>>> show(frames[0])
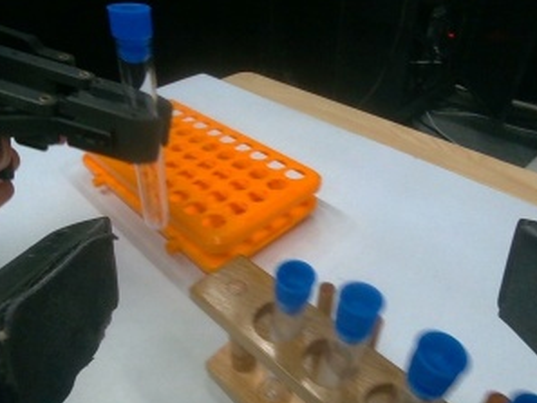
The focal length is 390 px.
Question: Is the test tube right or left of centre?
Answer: Left

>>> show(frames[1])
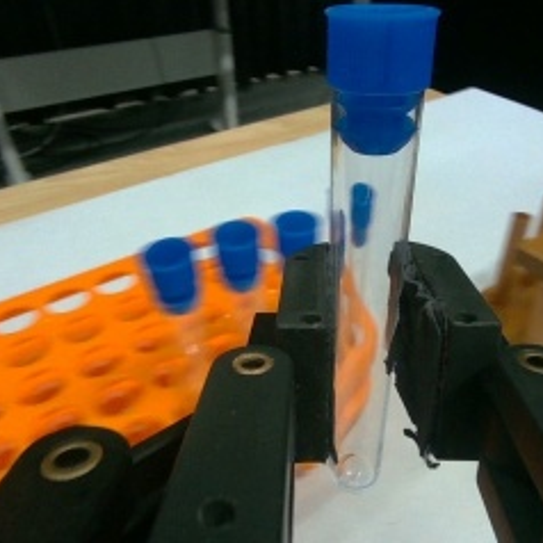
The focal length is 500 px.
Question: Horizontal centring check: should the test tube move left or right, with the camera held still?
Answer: Left

